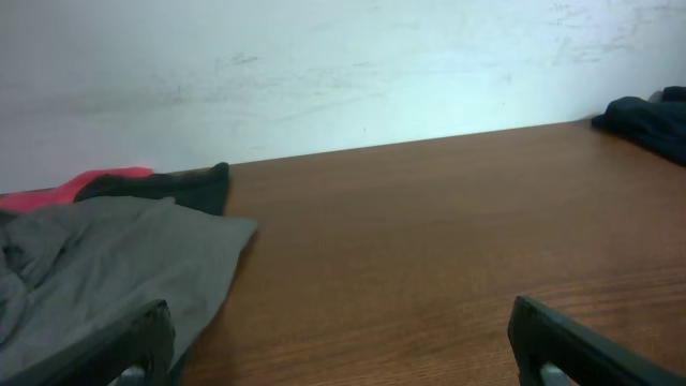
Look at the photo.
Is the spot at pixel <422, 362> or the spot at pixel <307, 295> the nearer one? The spot at pixel <422, 362>
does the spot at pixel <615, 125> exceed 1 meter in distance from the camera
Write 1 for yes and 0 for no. 0
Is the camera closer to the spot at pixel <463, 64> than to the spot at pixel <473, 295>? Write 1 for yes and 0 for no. 0
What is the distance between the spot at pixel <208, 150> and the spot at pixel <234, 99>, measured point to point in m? About 0.103 meters
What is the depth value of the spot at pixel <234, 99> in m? About 0.565 meters
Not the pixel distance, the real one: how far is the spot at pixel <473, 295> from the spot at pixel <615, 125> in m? About 0.516 meters
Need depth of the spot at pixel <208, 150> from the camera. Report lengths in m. About 0.601 meters
